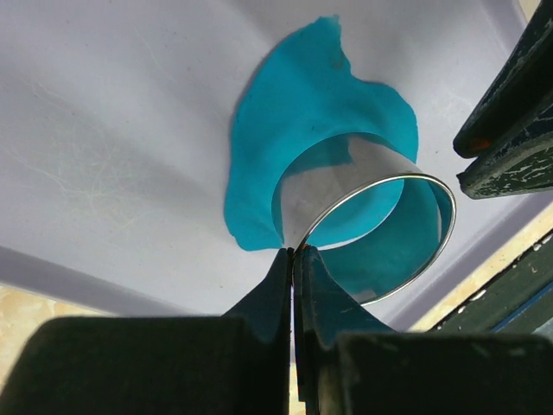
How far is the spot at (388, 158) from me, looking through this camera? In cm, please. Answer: ~14 cm
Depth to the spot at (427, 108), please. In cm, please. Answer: ~18 cm
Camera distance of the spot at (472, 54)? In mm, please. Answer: ~167 mm
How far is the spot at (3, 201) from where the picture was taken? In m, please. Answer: ~0.15 m
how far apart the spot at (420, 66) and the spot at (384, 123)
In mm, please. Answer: ~29 mm
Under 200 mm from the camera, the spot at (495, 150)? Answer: Yes
